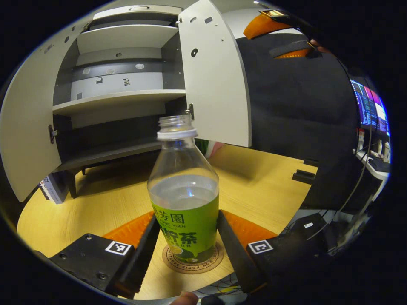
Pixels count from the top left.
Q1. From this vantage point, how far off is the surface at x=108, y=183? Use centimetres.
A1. 39.0 centimetres

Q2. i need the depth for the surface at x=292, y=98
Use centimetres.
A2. 99.1 centimetres

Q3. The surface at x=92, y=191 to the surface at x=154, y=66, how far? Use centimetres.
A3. 74.2 centimetres

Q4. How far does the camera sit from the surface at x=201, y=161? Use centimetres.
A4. 10.1 centimetres

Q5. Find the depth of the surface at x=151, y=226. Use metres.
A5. 0.097 metres

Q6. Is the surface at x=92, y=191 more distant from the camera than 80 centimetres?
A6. no

